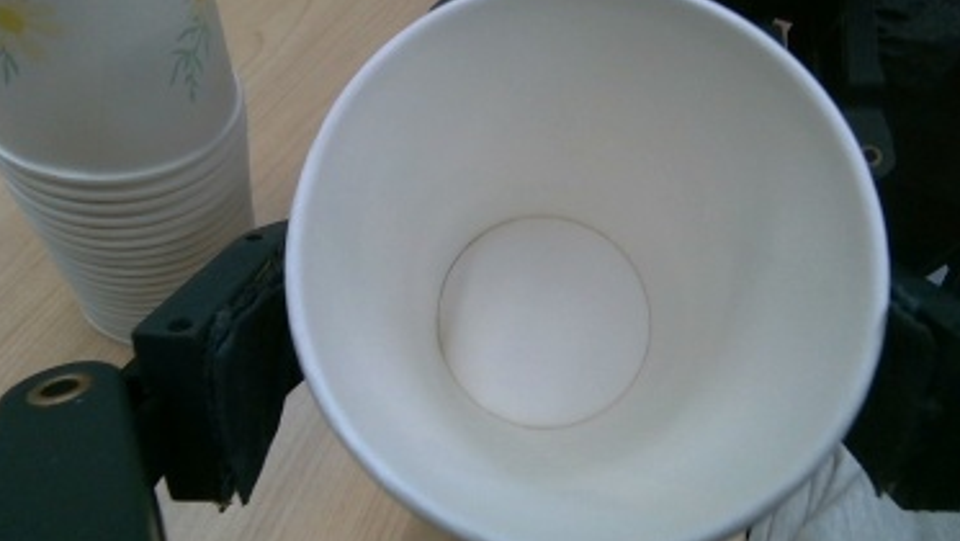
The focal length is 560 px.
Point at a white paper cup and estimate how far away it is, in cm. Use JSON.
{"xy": [559, 405], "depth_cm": 10.7}
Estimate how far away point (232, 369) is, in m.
0.070
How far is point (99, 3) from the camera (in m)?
0.123
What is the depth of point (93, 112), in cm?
13.8
